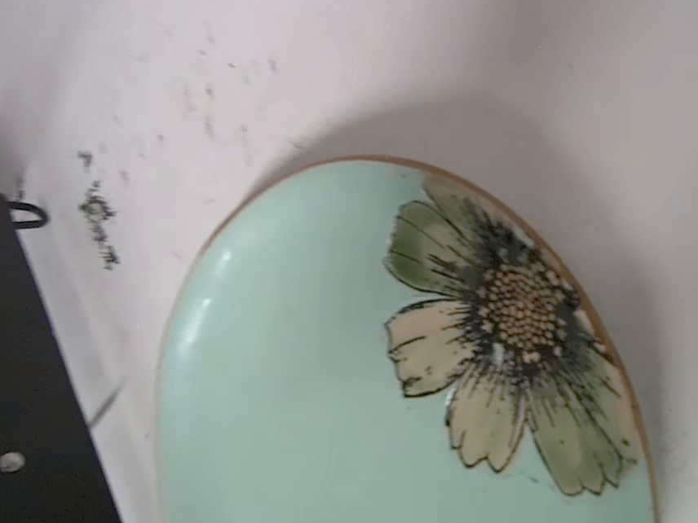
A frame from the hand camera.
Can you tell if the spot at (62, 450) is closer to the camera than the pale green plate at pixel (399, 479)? no
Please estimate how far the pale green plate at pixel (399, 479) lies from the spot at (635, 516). ~8.1 centimeters
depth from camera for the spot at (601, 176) ~15.2 centimeters
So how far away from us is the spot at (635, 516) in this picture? ~12.6 centimeters
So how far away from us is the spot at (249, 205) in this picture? ~20.7 centimeters
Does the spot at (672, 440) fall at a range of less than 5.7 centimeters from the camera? no
